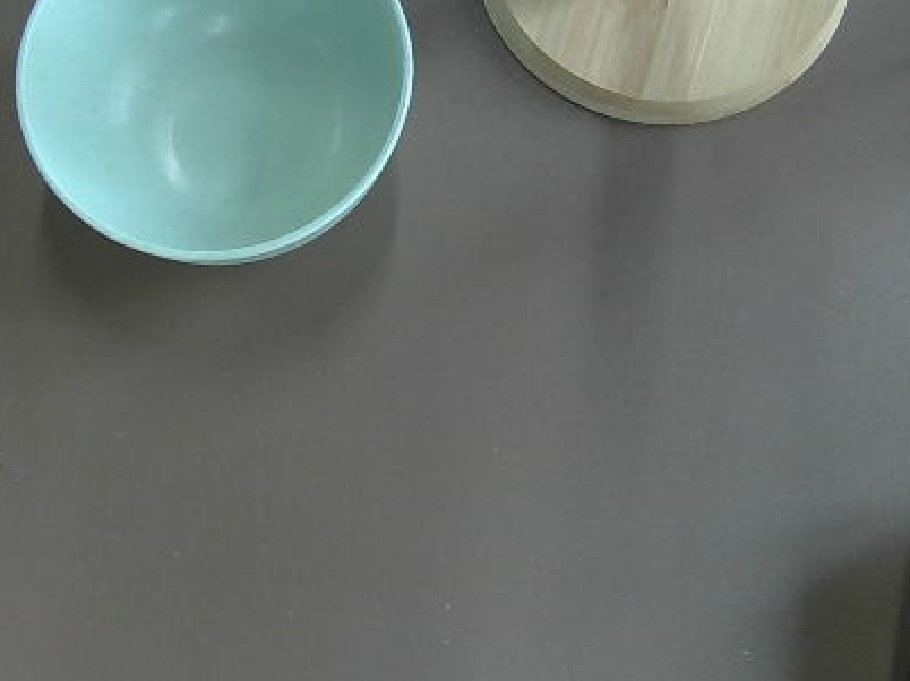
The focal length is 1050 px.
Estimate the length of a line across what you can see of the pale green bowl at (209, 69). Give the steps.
Actual size ≈ 13.3 cm
Opposite edges: (16, 79), (413, 79)
Size in pixels = 413 − 16 = 397 px
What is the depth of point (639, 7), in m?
0.41
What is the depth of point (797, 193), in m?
0.40
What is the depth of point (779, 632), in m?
0.37
